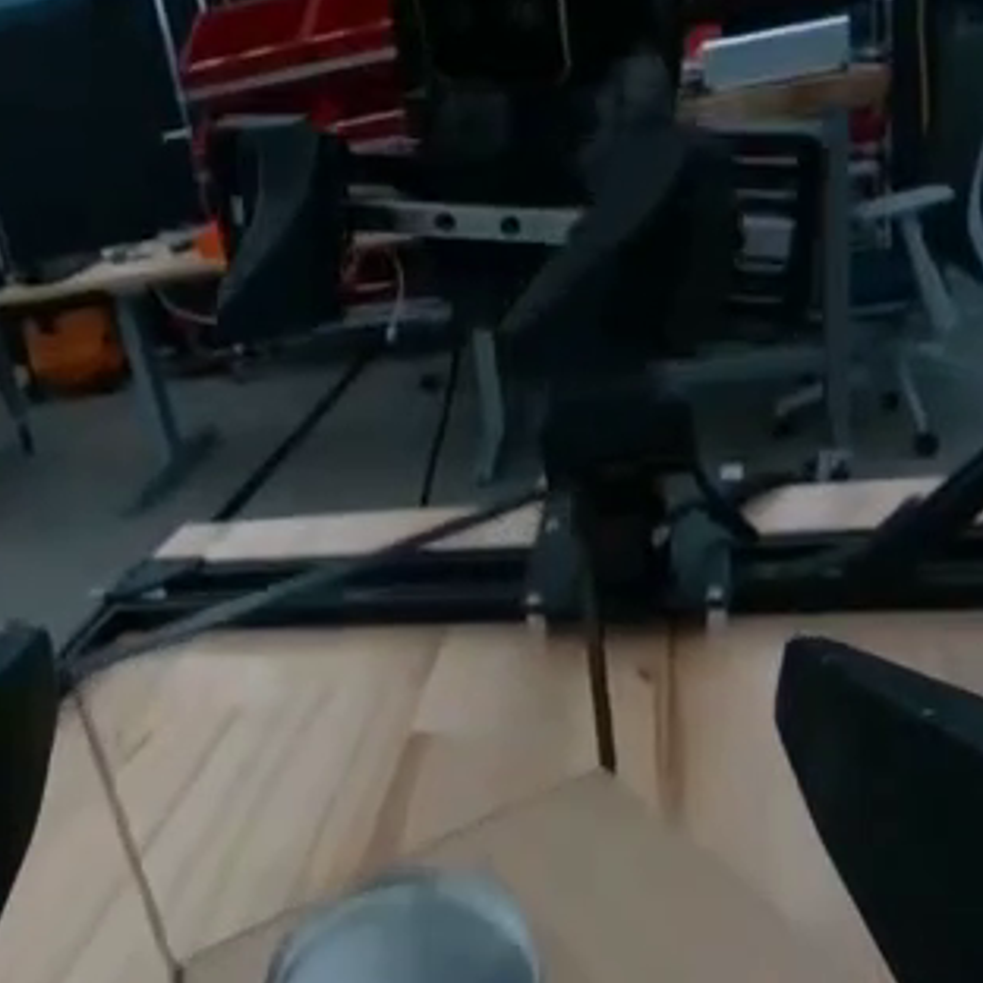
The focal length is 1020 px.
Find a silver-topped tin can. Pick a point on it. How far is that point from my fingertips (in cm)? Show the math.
Where the fingertips would meet: pixel (445, 692), depth ≈ 11.0 cm
Silver-topped tin can: pixel (401, 975), depth ≈ 24.1 cm
Forward = object depth - fingertip depth = 24.1 - 11.0 = 13.1 cm
Right of the fingertips ≈ 0.2 cm
Down from the fingertips ≈ 9.0 cm
Total distance = √(forward² + right² + down²) = √(13.1² + 0.2² + 9.0²) = 15.9 cm
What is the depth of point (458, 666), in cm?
63.6
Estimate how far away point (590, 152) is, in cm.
27.7
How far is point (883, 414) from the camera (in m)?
2.97
